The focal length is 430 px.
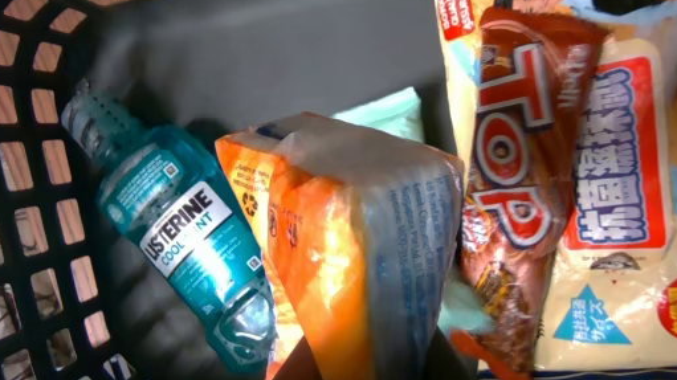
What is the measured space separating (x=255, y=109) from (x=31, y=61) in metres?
0.122

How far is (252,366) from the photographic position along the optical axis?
0.246m

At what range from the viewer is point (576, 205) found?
0.185 meters

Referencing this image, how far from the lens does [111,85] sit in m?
0.269

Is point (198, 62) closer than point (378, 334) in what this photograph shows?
No

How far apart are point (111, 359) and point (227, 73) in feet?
0.607

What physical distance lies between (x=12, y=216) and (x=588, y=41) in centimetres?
28.8

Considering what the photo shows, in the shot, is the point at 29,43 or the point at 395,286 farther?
the point at 29,43

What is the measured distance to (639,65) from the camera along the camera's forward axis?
169 mm

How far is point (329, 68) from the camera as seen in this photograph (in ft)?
0.772

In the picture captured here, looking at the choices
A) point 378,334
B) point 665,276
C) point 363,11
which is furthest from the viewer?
point 363,11

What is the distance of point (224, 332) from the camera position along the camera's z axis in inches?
9.41

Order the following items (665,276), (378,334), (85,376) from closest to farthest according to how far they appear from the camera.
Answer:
(378,334) < (665,276) < (85,376)

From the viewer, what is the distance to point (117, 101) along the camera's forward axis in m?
0.247

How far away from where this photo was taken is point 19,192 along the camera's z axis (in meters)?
0.234

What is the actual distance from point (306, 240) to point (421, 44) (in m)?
0.182

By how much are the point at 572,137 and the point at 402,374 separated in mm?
153

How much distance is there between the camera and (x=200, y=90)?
10.07 inches

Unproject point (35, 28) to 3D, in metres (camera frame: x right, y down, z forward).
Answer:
(-0.161, -0.086, 0.237)

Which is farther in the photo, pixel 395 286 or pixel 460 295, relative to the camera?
pixel 460 295

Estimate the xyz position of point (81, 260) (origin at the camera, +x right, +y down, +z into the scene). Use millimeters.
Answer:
(-151, 41, 263)

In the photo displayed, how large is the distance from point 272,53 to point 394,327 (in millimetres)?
208

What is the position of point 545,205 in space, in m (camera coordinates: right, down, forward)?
(0.092, 0.007, 0.186)
